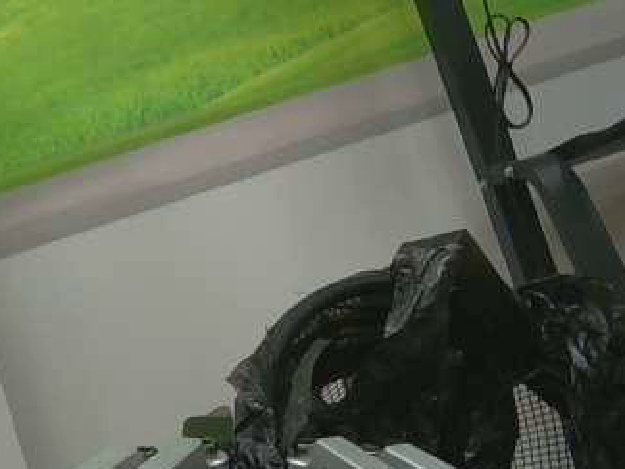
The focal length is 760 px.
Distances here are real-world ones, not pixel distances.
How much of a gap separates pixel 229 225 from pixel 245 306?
0.112 m

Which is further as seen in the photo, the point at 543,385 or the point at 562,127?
the point at 562,127

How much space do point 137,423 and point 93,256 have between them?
23.4 centimetres

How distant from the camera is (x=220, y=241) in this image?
1.028m

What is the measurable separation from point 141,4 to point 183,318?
1.446ft

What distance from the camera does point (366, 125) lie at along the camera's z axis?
1.071 meters

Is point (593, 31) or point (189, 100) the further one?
point (593, 31)

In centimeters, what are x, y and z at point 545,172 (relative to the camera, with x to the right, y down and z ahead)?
(24.1, -6.4, 84.1)

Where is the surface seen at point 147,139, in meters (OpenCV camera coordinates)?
(-0.229, -0.130, 1.028)

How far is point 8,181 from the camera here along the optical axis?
99.7 cm

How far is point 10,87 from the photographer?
1.010 meters

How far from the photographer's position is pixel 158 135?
3.382 feet

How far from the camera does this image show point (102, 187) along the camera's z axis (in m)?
1.013

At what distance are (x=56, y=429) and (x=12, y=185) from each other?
1.108 feet

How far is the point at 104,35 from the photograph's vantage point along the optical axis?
103.4 centimetres

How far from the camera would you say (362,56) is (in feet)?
3.543

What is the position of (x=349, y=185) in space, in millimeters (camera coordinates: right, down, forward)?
(46, -65, 1060)

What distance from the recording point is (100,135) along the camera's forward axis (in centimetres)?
102.0

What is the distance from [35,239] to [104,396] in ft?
0.768

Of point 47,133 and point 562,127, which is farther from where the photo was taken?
point 562,127

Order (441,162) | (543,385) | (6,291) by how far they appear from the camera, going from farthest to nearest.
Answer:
(441,162), (6,291), (543,385)

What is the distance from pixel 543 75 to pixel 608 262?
1.319 feet

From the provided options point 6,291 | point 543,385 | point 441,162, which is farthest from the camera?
point 441,162
